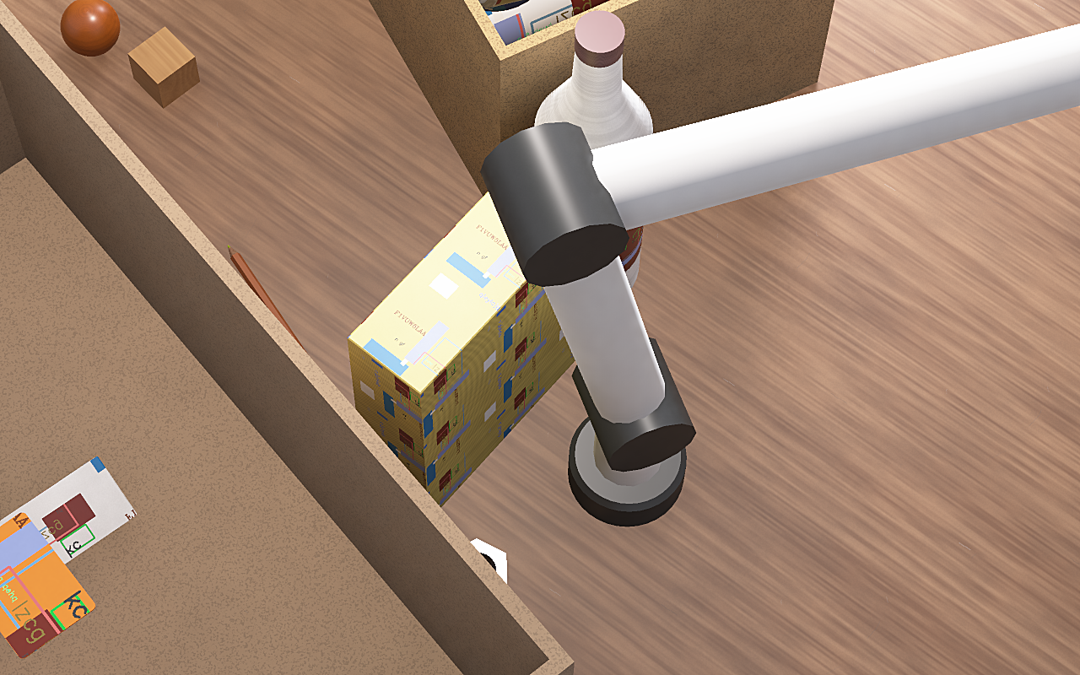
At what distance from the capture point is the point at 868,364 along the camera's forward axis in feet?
5.928

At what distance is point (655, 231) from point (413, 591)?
337mm

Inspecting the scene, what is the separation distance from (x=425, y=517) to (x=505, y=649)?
10.0 centimetres

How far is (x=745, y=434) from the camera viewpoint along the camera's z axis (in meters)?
1.783

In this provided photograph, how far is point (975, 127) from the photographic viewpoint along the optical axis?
4.844 feet

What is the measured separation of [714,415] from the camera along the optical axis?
1.789 meters

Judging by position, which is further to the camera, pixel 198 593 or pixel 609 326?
pixel 198 593

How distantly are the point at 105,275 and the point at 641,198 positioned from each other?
571 millimetres

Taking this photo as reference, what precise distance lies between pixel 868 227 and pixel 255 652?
1.728ft

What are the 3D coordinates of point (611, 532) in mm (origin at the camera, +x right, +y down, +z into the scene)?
(48, 131, 1750)

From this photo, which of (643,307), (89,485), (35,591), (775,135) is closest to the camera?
(775,135)

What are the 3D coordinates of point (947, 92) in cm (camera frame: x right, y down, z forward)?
(22.7, -13.7, 145.9)

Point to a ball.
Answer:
[89,27]

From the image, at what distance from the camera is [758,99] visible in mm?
1883

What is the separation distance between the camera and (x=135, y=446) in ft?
5.805

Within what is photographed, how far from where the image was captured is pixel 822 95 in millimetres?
1440

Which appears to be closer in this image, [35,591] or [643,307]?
[35,591]

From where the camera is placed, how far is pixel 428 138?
1880 mm

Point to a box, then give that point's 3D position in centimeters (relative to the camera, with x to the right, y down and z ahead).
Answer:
(456, 354), at (-5.0, 1.0, 157.9)
